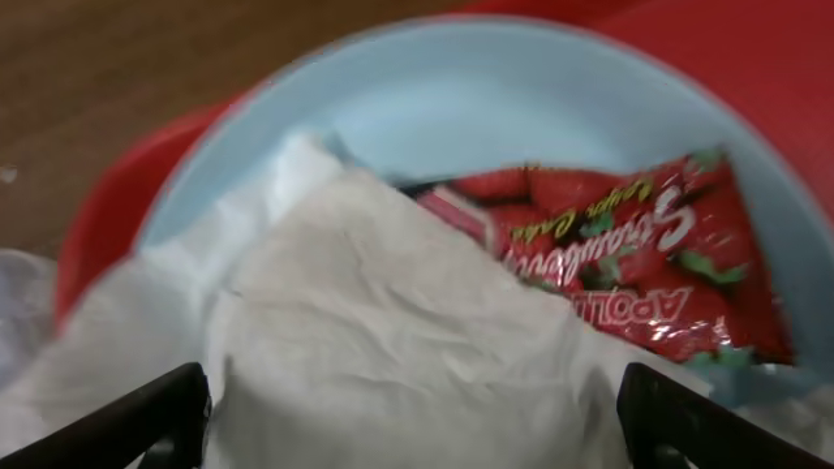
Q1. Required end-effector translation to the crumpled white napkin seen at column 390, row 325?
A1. 0.5 cm to the left, 0.9 cm up, 1.0 cm forward

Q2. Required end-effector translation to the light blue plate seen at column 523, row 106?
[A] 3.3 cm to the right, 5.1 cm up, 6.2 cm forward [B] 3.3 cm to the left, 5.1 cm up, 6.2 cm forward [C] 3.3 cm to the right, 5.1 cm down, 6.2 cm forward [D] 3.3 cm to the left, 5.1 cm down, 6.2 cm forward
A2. [A]

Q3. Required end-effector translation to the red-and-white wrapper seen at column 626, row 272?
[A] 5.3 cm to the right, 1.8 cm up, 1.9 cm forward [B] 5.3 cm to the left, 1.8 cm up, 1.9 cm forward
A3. [A]

